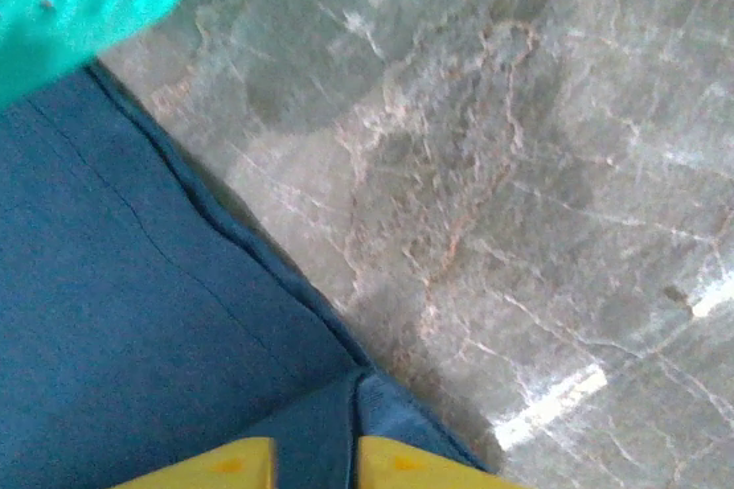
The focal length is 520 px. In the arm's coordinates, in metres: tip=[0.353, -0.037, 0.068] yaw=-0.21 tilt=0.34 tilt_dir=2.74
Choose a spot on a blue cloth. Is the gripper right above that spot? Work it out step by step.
Blue cloth: pixel (91, 329)
Where the gripper would land: (381, 329)
Offset right in the image ≈ -0.089 m
Offset up in the image ≈ -0.012 m
Image right, in the arm's axes = (cos(yaw), sin(yaw)) = (cos(-0.21), sin(-0.21)) = (0.978, -0.208)
Image up, in the arm's axes = (-sin(yaw), cos(yaw)) = (0.208, 0.978)
Move = offset right · image right + offset up · image up = -0.089 · (0.978, -0.208) + (-0.012) · (0.208, 0.978) = (-0.090, 0.007) m
Target = tip + move = (0.353, -0.037) + (-0.090, 0.007) = (0.263, -0.030) m
Length of the move = √((-0.090)² + 0.007²) = 0.090 m
Lined up (within 0.02 m)? 0.090 ≥ 0.02, so no
